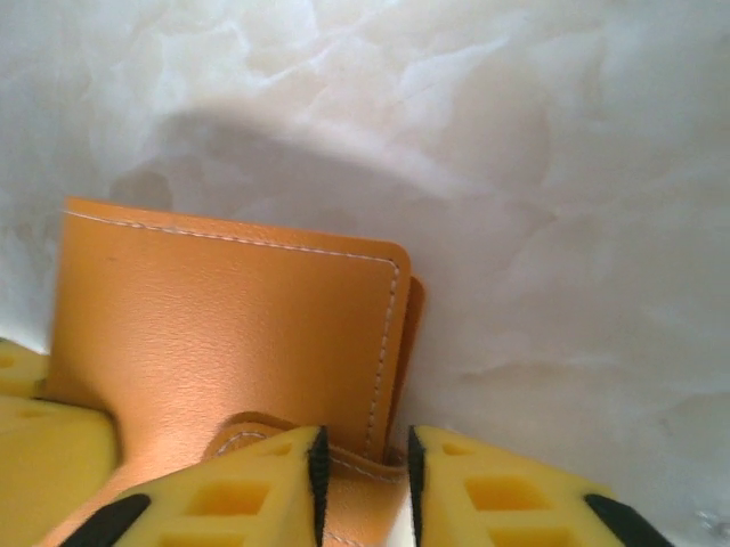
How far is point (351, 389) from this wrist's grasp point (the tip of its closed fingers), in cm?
1.3

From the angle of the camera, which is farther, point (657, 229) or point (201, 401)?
point (201, 401)

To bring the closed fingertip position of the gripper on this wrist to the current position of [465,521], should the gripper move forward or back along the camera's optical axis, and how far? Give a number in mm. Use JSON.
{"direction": "back", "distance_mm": 36}

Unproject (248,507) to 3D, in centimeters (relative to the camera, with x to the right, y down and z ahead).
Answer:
(-1.8, 3.6, 7.0)

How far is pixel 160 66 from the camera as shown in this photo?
0.119 metres

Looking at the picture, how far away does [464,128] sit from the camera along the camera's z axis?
0.090 metres

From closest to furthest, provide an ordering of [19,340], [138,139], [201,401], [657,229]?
[657,229], [201,401], [138,139], [19,340]

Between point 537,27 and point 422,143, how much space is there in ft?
0.096

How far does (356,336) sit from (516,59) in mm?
63

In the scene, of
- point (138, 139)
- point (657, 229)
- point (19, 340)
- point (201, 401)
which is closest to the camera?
point (657, 229)

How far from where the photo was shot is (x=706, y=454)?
0.266ft

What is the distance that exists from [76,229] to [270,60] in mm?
59

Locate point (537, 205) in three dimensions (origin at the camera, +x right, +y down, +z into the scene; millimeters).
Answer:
(33, -14, 86)

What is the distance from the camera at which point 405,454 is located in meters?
0.104

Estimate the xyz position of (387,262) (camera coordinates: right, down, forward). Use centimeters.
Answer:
(0.5, -0.3, 9.3)

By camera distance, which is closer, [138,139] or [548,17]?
[548,17]

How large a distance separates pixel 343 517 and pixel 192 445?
0.039m

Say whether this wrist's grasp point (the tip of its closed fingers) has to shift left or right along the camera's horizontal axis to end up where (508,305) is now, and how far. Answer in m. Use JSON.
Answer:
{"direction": "right", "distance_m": 0.029}

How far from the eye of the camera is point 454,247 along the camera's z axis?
0.094 metres

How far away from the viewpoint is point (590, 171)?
0.082 meters

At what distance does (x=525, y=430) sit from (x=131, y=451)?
91 millimetres

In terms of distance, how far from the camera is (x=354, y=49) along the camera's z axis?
0.096 metres

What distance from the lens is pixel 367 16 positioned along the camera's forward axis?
94 millimetres

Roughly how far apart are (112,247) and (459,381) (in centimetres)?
8.3

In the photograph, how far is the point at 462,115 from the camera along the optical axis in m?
0.089

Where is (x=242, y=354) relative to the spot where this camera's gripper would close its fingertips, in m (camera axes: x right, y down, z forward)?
(-0.028, -0.018, 0.006)
